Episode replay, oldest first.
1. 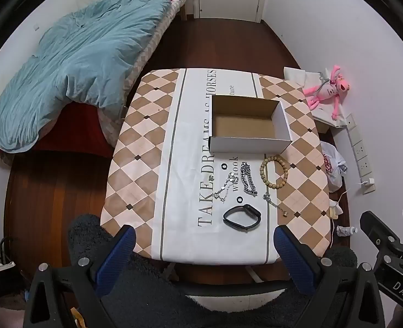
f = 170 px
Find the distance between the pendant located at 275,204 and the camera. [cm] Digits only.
34.0
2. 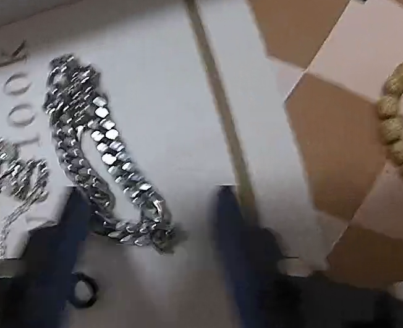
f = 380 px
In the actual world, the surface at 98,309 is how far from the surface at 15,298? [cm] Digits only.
6.0
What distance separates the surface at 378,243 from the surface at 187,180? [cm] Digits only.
8.0
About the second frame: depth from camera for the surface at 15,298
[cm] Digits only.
7.2
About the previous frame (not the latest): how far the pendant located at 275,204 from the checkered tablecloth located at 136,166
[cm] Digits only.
33.1
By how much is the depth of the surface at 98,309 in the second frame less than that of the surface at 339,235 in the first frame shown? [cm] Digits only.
51.1
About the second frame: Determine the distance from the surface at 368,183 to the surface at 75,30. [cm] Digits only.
13.0
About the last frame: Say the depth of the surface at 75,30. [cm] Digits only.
13.7
